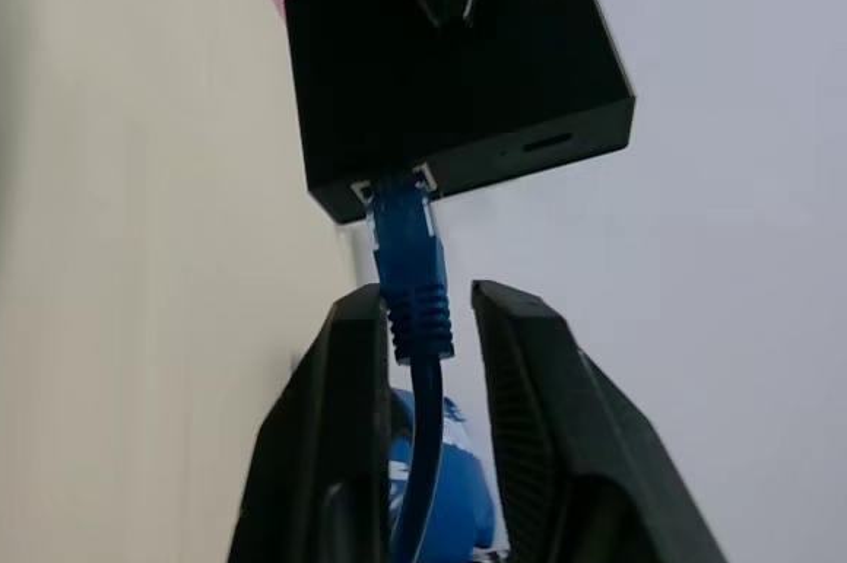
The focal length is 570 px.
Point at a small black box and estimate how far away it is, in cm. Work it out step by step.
Location: (514, 95)
Edge pixels: (299, 115), (602, 18)
Span in the image = √((602 − 299)² + (115 − 18)²) = 318 px
Physical span ≈ 6.1 cm
Depth = focal length × physical span ÷ span in the image = 570 × 6.1 ÷ 318 = 10.9 cm
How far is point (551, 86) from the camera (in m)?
0.101
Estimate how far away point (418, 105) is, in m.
0.108
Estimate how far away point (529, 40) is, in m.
0.105
